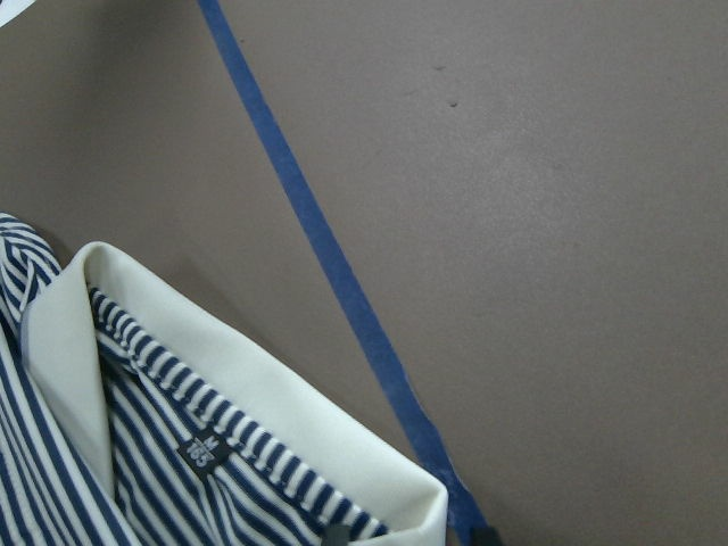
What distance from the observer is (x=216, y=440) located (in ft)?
0.577

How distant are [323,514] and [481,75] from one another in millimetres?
180

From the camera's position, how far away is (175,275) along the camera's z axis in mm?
222

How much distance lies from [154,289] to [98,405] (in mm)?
46

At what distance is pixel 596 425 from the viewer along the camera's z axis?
0.532ft

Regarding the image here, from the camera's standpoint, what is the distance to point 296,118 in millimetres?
238

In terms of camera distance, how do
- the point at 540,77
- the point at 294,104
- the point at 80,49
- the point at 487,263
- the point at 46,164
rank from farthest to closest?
the point at 80,49
the point at 46,164
the point at 294,104
the point at 540,77
the point at 487,263

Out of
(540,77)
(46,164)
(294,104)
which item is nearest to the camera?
(540,77)

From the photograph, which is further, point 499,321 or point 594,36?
point 594,36

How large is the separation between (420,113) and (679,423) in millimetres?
149

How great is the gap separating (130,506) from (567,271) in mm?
170

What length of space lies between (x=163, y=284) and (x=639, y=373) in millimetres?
168

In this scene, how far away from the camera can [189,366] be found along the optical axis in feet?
0.613

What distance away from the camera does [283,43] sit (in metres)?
0.259

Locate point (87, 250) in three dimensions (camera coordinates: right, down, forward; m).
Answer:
(-0.107, -0.008, 0.203)

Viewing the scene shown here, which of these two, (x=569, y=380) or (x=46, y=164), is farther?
(x=46, y=164)

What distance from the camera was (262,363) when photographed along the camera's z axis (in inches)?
7.13

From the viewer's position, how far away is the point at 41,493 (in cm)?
17.9

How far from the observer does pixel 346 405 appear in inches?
7.21

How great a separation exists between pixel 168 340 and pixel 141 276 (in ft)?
0.092

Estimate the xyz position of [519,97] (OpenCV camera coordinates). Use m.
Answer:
(0.063, -0.071, 0.215)

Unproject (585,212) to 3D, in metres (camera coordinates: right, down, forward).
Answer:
(0.079, -0.021, 0.189)

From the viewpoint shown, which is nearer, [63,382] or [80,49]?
[63,382]
